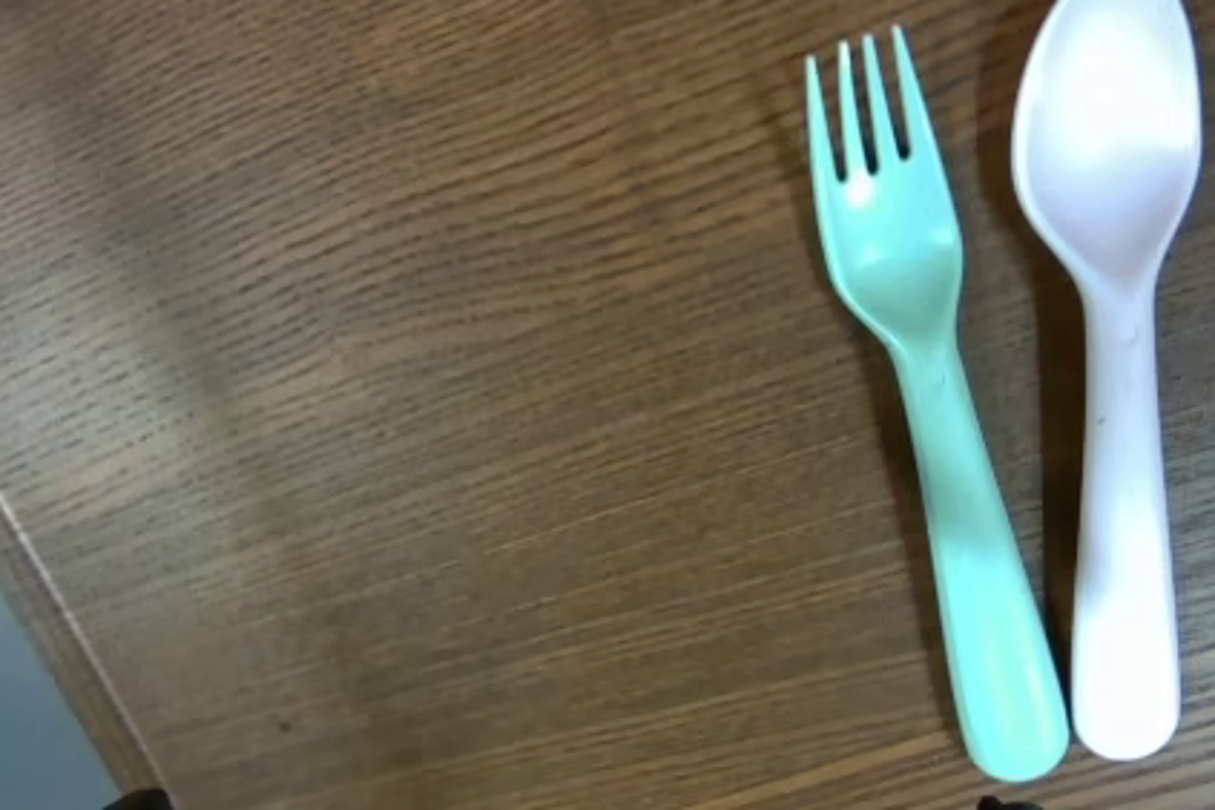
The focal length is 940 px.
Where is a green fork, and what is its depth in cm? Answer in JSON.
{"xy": [883, 208], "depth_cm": 17.8}
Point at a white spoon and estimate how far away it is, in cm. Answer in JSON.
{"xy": [1107, 107], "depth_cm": 16.7}
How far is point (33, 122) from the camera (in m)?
0.194
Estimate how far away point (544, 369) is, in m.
0.199
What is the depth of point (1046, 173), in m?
0.171
